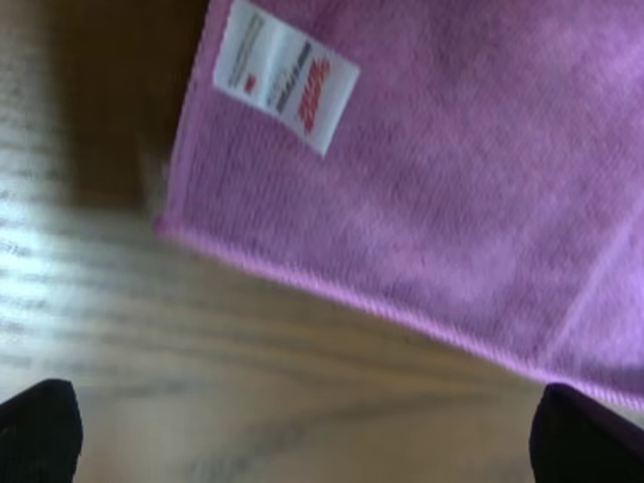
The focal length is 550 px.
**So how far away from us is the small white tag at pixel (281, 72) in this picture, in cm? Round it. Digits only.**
13

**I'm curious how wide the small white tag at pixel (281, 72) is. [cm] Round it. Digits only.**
2

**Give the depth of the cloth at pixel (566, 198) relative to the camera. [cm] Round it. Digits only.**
17

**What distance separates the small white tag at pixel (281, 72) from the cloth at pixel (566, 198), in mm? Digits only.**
98

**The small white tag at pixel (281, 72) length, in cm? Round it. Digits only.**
3

